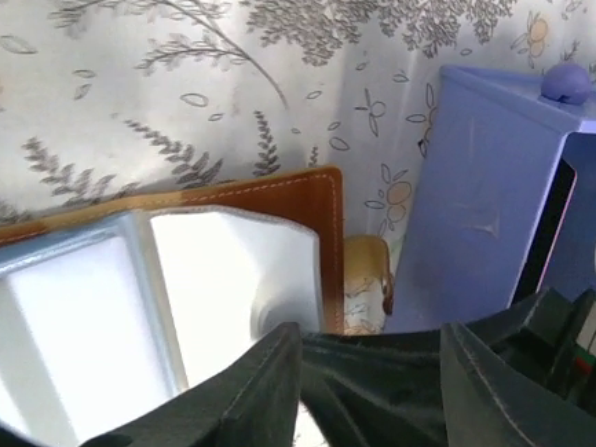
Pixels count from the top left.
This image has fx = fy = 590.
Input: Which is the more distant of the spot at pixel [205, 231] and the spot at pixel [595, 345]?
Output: spot at pixel [205, 231]
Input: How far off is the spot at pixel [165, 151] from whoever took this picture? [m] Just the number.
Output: 0.207
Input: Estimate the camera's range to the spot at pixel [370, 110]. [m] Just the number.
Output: 0.235
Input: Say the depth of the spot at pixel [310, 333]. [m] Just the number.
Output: 0.232
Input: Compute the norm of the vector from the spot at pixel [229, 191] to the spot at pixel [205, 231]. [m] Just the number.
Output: 0.017
